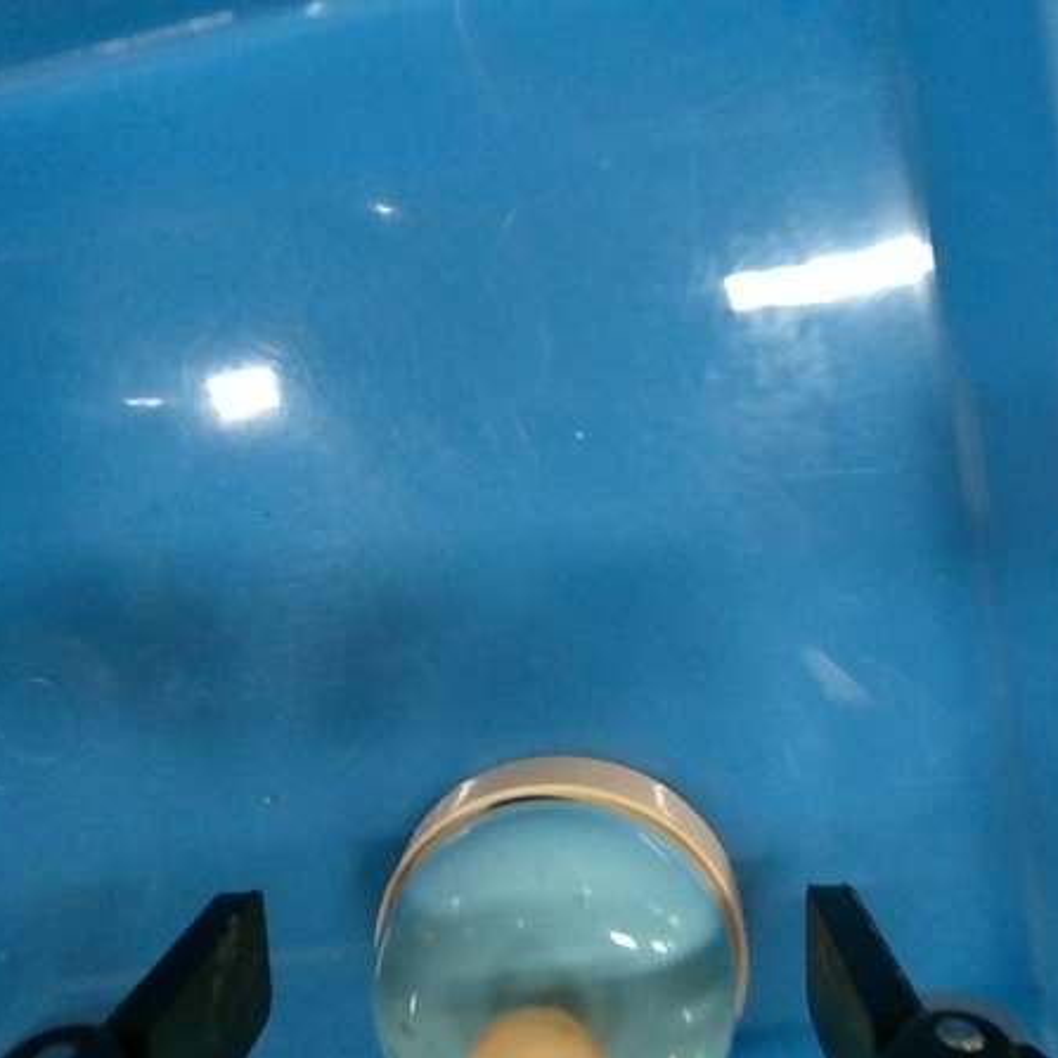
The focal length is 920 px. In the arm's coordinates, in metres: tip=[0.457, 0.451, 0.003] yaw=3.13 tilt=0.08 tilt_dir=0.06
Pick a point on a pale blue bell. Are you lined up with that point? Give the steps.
Pale blue bell: pixel (557, 947)
Where the gripper would land: (536, 905)
Error right in the image ≈ 0.007 m
Error up in the image ≈ 0.008 m (measured parallel to the ground, though from here the point appears below the landing spot)
Image right, in the arm's axes = (cos(yaw), sin(yaw)) = (cos(3.13), sin(3.13)) = (-1.000, 0.012)
Image up, in the arm's axes = (-sin(yaw), cos(yaw)) = (-0.012, -1.000)
Move = error right × image right + error up × image up = 0.007 × (-1.000, 0.012) + 0.008 × (-0.012, -1.000) = (-0.007, -0.008) m
Target = tip + move = (0.457, 0.451) + (-0.007, -0.008) = (0.450, 0.443) m
Length of the move = √((-0.007)² + (-0.008)²) = 0.011 m
Lined up (within 0.02 m)? 0.011 < 0.02, so yes
